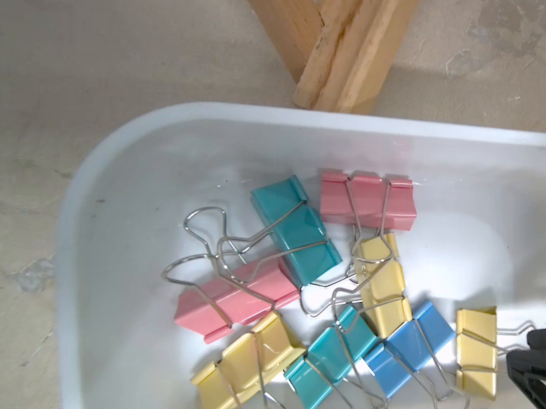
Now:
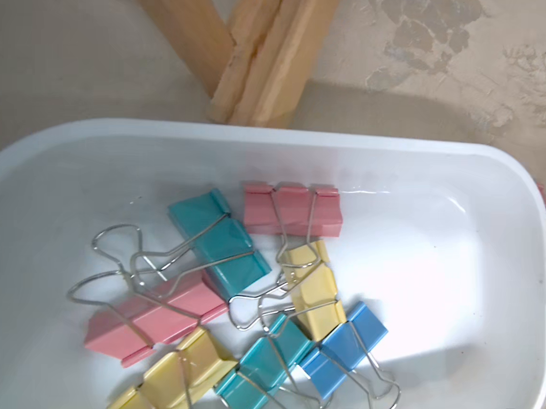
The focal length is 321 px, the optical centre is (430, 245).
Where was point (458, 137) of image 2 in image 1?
[542, 128]
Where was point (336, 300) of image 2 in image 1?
[403, 296]
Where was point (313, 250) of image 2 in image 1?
[385, 243]
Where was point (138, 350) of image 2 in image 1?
[218, 328]
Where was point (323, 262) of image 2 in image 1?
[393, 257]
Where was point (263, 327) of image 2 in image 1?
[332, 317]
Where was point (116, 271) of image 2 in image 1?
[204, 254]
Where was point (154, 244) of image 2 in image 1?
[237, 229]
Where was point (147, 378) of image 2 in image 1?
[225, 356]
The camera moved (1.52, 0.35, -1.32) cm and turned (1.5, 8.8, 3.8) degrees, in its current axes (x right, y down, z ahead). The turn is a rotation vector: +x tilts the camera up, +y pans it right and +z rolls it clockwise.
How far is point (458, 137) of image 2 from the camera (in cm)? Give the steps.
Match in image 1: (542, 128)
Lens distortion: small, but non-square pixels can throw off triangulation
Depth by eye ≈ 23.5 cm
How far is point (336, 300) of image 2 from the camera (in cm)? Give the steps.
Match in image 1: (403, 296)
Lens distortion: small
Without the rotation = (403, 296) rotated by (-1.5, -8.8, -3.8) degrees = (356, 309)
Shift in x = 356 − 336 = 20 px
Pixels from centre = 356 − 430 = -74 px
Depth = (focal length × move right − pixels from centre × move ahead) / shift = (321 × 1.52 − (-74) × (-1.32)) / 20 = (487.92 − 97.68) / 20 = 390.24 / 20 = 19.5 cm
